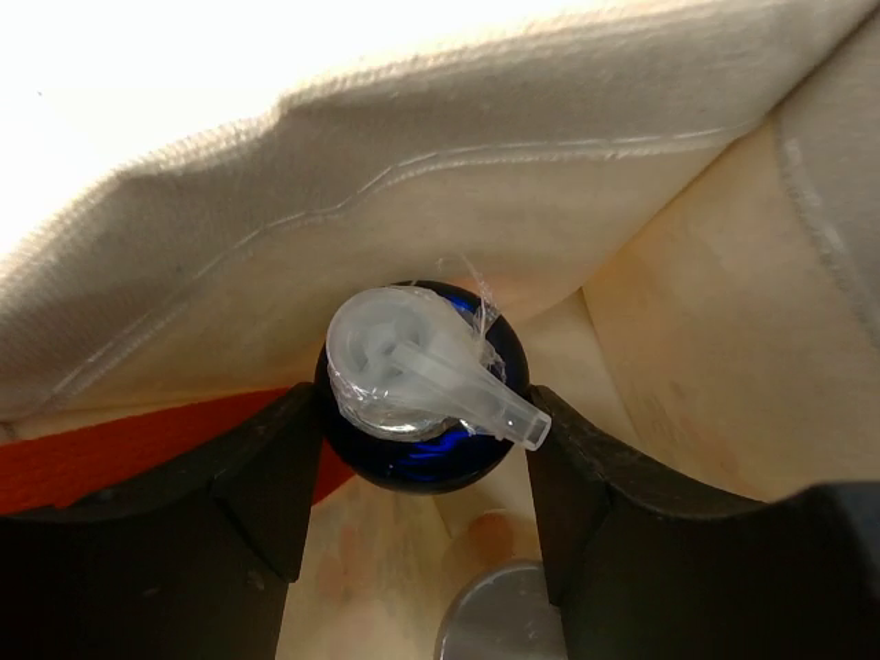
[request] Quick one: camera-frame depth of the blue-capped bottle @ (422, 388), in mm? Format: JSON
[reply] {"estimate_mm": 117}
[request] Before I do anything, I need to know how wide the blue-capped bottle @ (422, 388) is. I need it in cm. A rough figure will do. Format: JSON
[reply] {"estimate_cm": 5}
